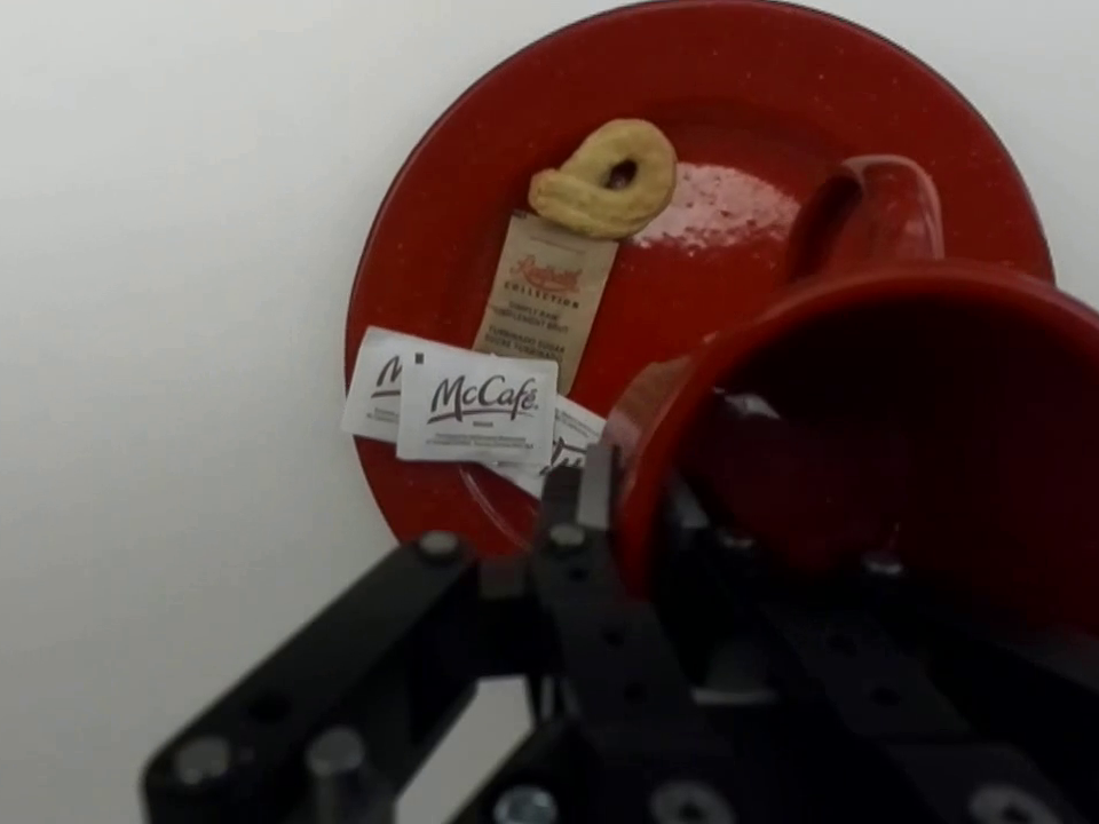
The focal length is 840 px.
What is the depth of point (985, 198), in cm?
30.2
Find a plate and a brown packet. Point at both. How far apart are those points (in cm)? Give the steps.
Plate: at (776, 89), depth ≈ 30.7 cm
Brown packet: at (553, 270), depth ≈ 32.9 cm
Gap in the image plane ≈ 10.1 cm
Depth gap = 32.9 − 30.7 = 2.2 cm
Distance = √(gap in the image plane² + depth gap²) = √(10.1² + 2.2²) = 10.3 cm
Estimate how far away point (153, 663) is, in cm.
37.6
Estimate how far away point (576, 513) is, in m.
0.14
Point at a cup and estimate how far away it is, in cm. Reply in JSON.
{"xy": [930, 419], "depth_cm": 18.7}
